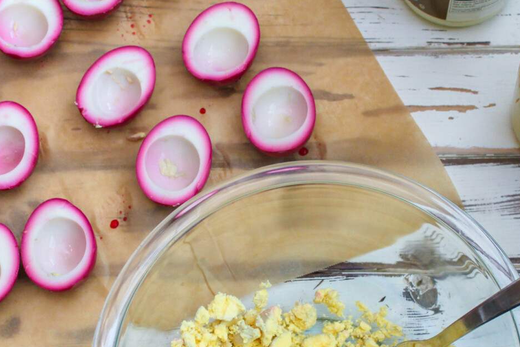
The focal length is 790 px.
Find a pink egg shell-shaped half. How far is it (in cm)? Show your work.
Position in the image: (57, 246)
Opposite edges: (57, 198), (58, 290)
Apparent span = √((58 - 57)² + (290 - 198)²) = 92 px
Actual span ≈ 6.0 cm
Distance from the camera = focal length × actual span / apparent span = 790 × 6.0 / 92 = 51.5 cm
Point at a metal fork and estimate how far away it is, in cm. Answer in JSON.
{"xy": [498, 305], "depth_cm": 38.6}
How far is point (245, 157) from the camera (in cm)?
52.5
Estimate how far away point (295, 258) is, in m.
0.51
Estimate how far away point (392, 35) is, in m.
0.53
